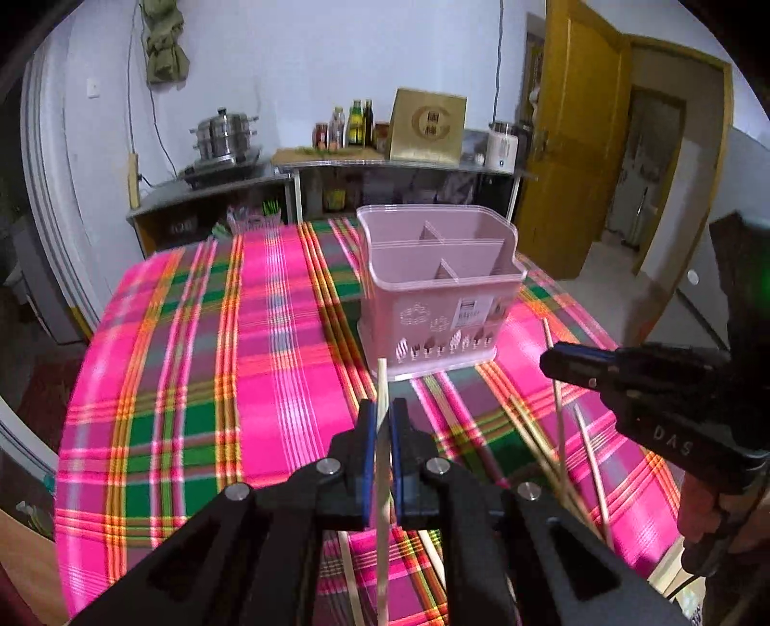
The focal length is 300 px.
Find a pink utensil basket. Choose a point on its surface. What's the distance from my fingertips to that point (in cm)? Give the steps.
Where the fingertips would meet: pixel (380, 408), depth ≈ 13.1 cm
Pink utensil basket: pixel (421, 288), depth ≈ 22.4 cm
Ahead = object depth − fingertip depth = 22.4 − 13.1 = 9.3 cm
Right of the fingertips ≈ 3.1 cm
Down from the fingertips ≈ -6.7 cm
Total distance = √(ahead² + right² + down²) = √(9.3² + 3.1² + (-6.7)²) = 11.9 cm
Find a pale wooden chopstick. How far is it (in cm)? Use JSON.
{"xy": [578, 413], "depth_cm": 26.3}
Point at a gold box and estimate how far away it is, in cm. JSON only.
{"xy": [426, 123], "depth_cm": 94.0}
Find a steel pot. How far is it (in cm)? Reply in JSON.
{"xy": [223, 136], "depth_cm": 87.9}
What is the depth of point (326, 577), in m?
0.156
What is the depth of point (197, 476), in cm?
19.9
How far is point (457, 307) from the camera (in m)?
0.253
